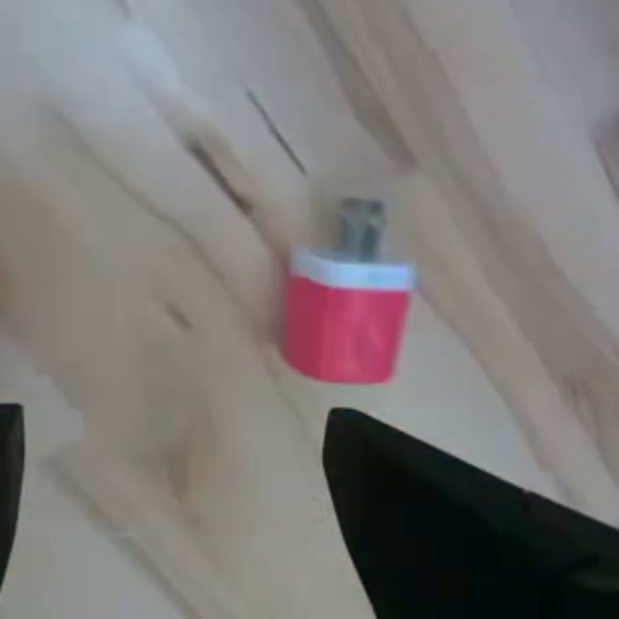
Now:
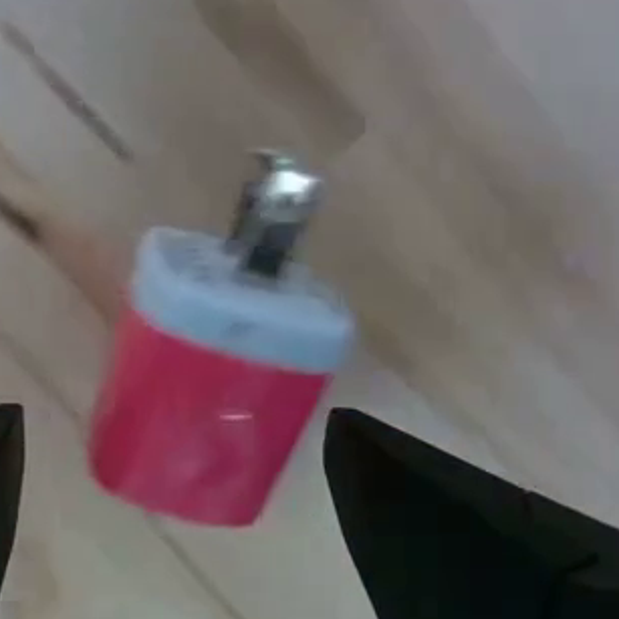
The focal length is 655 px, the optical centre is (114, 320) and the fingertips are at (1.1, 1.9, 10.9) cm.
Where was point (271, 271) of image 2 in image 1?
[370, 250]
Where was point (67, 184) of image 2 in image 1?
[269, 183]
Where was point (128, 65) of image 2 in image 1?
[308, 119]
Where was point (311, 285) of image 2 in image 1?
[390, 255]
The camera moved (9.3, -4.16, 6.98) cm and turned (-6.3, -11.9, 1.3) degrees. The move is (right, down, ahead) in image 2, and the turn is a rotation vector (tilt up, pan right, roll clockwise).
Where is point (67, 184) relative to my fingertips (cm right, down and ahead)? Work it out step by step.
Match in image 1: (269, 183)
Lens distortion: small
Without the rotation = (269, 183) rotated by (6.3, 11.9, -1.3) degrees = (426, 86)
Shift in x = 426 - 67 = 359 px
Pixels from centre = 426 - 114 = 312 px
Depth = (focal length · move right - pixels from centre · move ahead) / shift = (655 · 9.3 - 312 · 6.98) / 359 = (6091.5 - 2177.76) / 359 = 3913.74 / 359 = 10.9 cm
Right of the camera = (x - centre x) · depth / focal length = (67 - 114) · 10.9 / 655 = -0.8 cm
Down from the camera = (y - centre y) · depth / focal length = (184 - 320) · 10.9 / 655 = -2.3 cm
From the fingertips = (right, down, depth) - fingertips = (-0.8, -2.3, 10.9) - (1.1, 1.9, 10.9) = (-1.9, -4.2, 0.0) cm
Between the fingers? no
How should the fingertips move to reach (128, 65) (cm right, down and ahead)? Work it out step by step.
Match in image 1: (308, 119)
Lens distortion: small
Without the rotation = (308, 119) rotated by (6.3, 11.9, -1.3) degrees = (475, 7)
Shift in x = 475 - 128 = 347 px
Pixels from centre = 475 - 114 = 361 px
Depth = (focal length · move right - pixels from centre · move ahead) / shift = (655 · 9.3 - 361 · 6.98) / 347 = (6091.5 - 2519.78) / 347 = 3571.72 / 347 = 10.3 cm
Right of the camera = (x - centre x) · depth / focal length = (128 - 114) · 10.3 / 655 = 0.2 cm
Down from the camera = (y - centre y) · depth / focal length = (65 - 320) · 10.3 / 655 = -4.0 cm
From the fingertips = (right, down, depth) - fingertips = (0.2, -4.0, 10.3) - (1.1, 1.9, 10.9) = (-0.9, -5.9, -0.6) cm
Between the fingers? no
